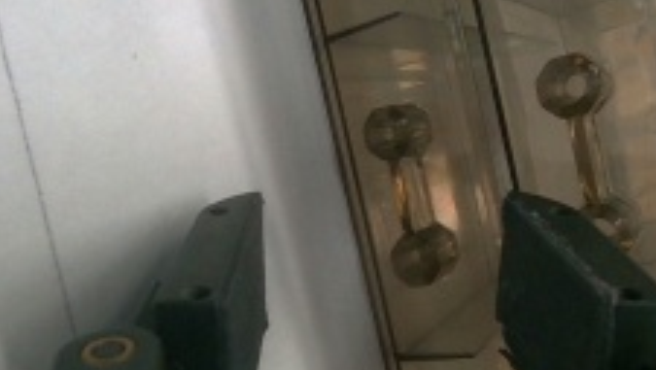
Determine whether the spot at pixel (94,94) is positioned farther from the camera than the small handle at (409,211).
no
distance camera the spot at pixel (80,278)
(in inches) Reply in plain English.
The camera sees the spot at pixel (80,278) at a depth of 3 inches.
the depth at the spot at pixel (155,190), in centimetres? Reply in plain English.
The spot at pixel (155,190) has a depth from the camera of 10 centimetres.
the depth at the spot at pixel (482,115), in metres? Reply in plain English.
The distance between the lens and the spot at pixel (482,115) is 0.12 metres.
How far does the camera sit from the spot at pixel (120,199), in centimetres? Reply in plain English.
The spot at pixel (120,199) sits 9 centimetres from the camera.
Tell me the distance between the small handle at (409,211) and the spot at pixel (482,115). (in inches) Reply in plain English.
The distance of the small handle at (409,211) from the spot at pixel (482,115) is about 1 inch.
